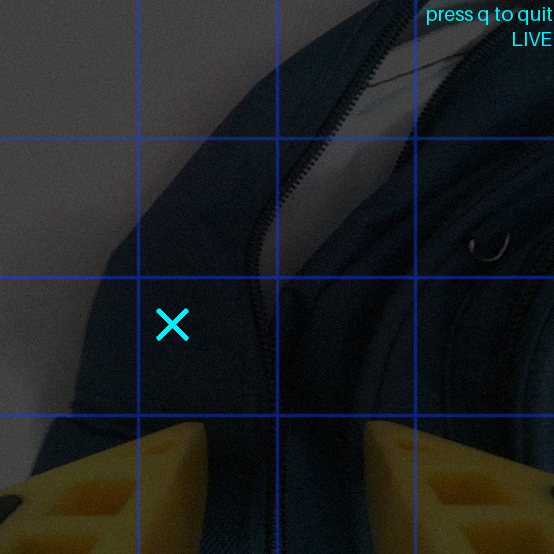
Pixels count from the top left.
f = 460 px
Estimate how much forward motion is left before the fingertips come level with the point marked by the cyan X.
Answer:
0.9 in
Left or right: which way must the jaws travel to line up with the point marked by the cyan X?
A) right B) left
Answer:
B)
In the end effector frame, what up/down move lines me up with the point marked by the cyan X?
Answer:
up by 0.5 in
